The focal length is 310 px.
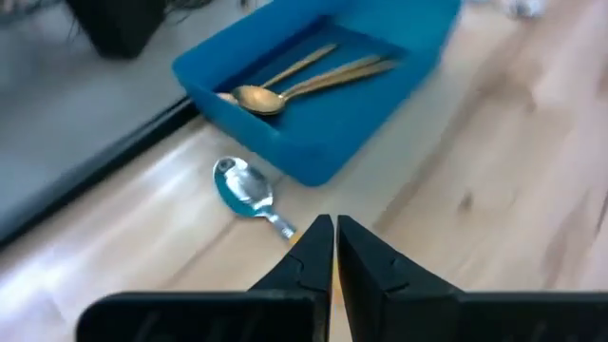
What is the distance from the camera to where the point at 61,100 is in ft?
6.20

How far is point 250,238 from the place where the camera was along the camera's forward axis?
0.25 meters

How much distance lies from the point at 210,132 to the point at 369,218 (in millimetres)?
189

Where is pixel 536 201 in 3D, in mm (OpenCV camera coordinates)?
(184, 22, 243)

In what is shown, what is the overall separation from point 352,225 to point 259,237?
165 mm

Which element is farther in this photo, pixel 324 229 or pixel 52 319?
pixel 52 319

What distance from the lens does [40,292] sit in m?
0.24

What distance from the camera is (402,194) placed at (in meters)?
0.26

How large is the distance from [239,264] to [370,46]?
1.029ft

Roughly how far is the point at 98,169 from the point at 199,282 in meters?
0.16

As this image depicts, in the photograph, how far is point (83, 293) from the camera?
232 mm

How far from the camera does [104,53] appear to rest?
207.7 cm

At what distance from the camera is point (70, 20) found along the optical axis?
2527 millimetres

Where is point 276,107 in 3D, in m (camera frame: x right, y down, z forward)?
(-0.031, -0.068, 0.318)

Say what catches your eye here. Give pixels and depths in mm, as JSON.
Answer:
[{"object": "blue bin", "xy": [381, 95], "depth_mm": 255}, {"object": "silver-bowled spoon", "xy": [245, 186], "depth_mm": 270}]

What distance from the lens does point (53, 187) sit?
28.0cm

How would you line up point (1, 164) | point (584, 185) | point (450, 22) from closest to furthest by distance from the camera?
point (584, 185), point (450, 22), point (1, 164)

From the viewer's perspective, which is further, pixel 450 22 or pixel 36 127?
pixel 36 127
